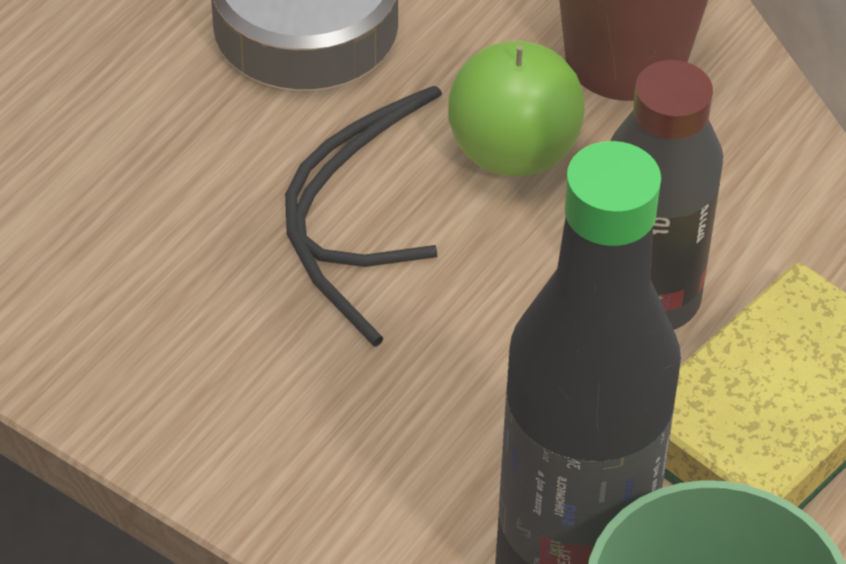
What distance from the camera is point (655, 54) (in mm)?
1144

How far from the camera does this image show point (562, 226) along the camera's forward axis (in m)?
1.125

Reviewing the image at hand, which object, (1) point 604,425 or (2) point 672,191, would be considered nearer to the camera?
(1) point 604,425

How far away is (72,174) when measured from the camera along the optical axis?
1.140 metres

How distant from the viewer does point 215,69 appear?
1.181 meters

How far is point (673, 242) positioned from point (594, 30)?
0.446 feet

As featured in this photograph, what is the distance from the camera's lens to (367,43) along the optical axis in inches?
45.71

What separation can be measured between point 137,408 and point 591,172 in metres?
0.295

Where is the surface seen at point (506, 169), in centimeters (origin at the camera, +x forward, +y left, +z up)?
(112.0, -3.6, 4.8)

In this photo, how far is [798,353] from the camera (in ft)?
3.430

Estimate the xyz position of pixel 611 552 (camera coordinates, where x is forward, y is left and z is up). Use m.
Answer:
(0.909, -0.066, -0.095)

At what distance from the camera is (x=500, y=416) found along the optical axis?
1060 millimetres

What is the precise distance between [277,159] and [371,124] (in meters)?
0.045

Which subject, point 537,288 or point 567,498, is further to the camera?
point 537,288

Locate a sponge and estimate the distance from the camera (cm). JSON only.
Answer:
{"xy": [768, 394], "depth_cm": 103.2}

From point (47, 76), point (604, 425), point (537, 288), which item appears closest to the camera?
point (604, 425)

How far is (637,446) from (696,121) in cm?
15.7

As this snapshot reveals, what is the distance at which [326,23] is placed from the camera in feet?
3.779
